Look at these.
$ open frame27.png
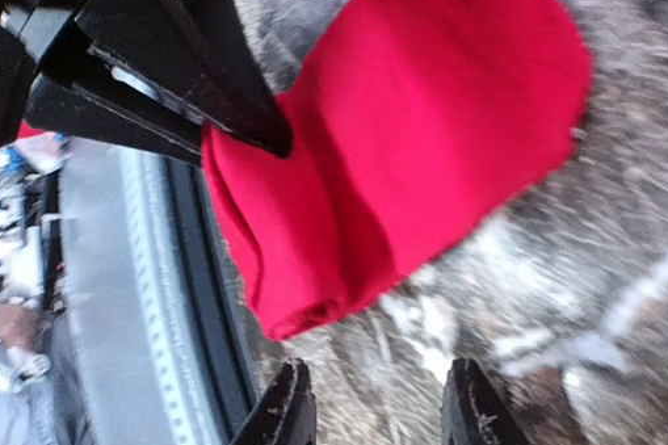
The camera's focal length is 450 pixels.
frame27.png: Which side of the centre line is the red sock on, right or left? right
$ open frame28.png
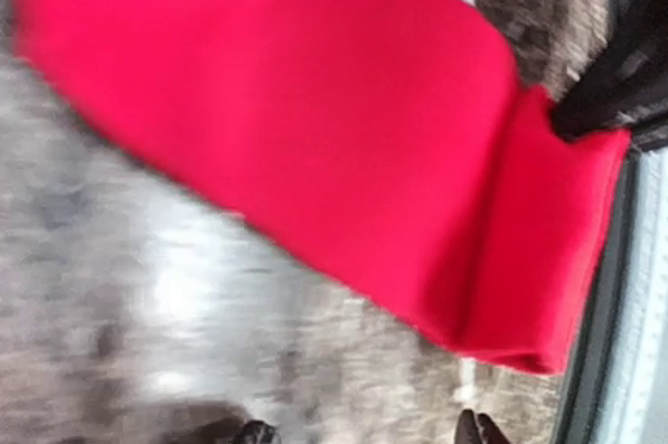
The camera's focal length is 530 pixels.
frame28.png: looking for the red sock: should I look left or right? left
